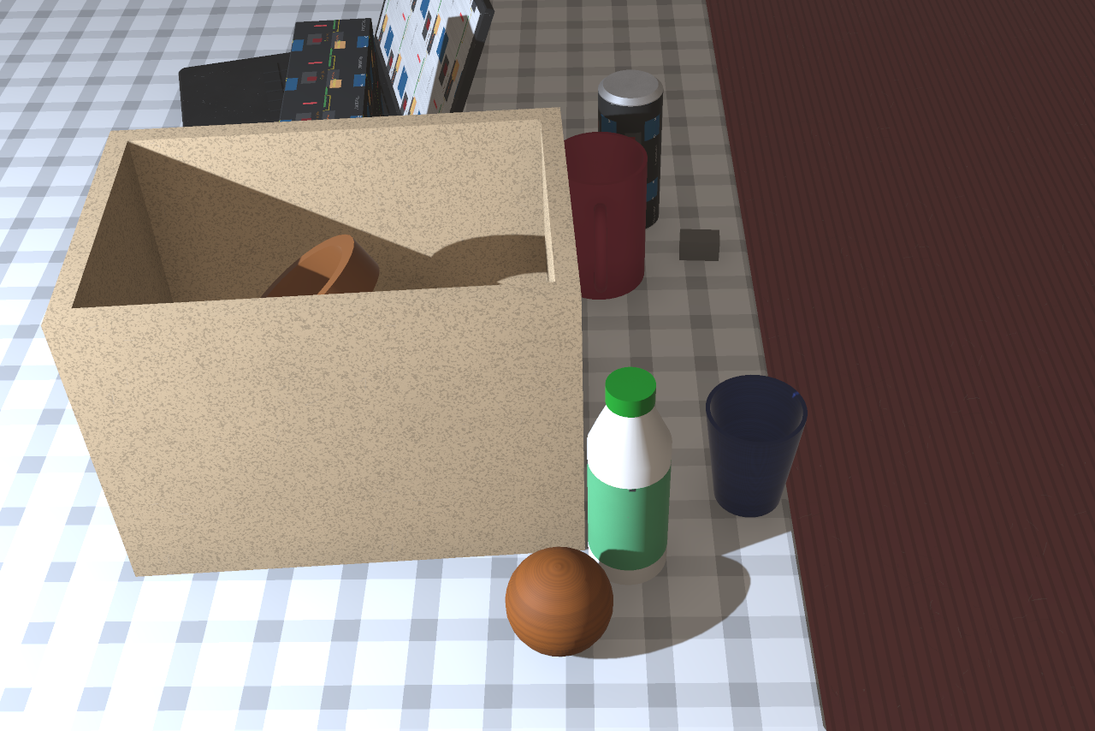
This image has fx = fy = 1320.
how wide would u say the cup at 748,463 is
A rough figure will do.
Probably around 2 inches.
What is the distance between the cup at 748,463 and the bottle at 629,480, measured point to point? A rough figure will do.
Straight line: 4 inches.
What's the biggest dimension of the cup at 748,463? A rough figure will do.
Roughly 4 inches at its longest.
Does the bottle at 629,480 fit in 1.1 inches of space side to side? Yes or no?
no
